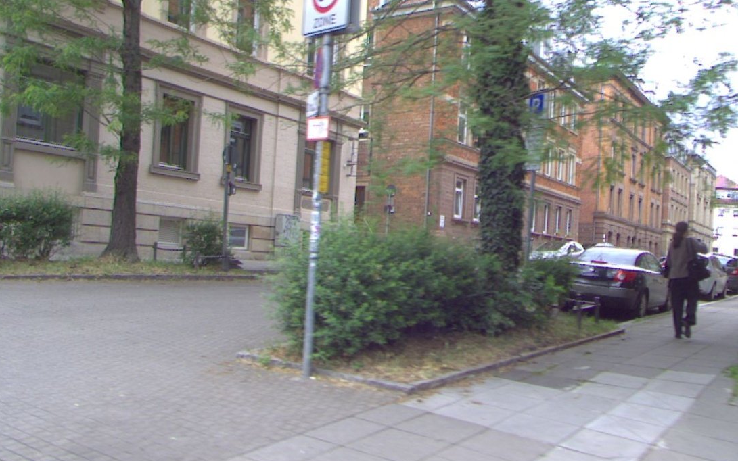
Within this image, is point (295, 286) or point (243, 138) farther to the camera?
point (243, 138)

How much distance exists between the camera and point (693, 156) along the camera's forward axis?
7.55 meters

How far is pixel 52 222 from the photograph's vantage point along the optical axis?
12132 millimetres

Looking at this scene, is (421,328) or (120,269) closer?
(421,328)

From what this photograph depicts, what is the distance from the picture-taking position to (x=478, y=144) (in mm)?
8923

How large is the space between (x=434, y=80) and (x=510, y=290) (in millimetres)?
3324

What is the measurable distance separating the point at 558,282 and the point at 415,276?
402 cm

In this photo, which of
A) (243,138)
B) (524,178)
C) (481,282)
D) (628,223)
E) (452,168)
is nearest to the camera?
(481,282)

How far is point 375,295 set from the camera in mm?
5919

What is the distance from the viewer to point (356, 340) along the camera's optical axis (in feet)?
19.4

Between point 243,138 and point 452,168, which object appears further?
point 452,168

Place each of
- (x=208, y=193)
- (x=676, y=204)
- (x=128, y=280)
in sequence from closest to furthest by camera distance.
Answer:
(x=128, y=280) → (x=208, y=193) → (x=676, y=204)

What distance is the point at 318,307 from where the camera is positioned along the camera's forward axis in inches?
231

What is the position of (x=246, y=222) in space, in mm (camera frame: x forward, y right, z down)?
(20347, -3587, -223)

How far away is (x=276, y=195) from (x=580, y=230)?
109ft

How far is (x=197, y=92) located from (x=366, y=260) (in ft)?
47.1

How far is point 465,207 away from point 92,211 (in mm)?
18408

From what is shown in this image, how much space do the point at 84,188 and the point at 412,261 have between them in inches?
495

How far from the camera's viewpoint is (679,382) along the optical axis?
603 centimetres

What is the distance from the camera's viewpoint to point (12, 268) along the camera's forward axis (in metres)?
11.4

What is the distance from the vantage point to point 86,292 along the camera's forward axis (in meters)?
10.5

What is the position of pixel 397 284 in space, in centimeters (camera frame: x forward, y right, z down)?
(591, 26, 46)

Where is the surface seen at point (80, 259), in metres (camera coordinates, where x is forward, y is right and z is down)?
(13.43, -5.48, 0.55)
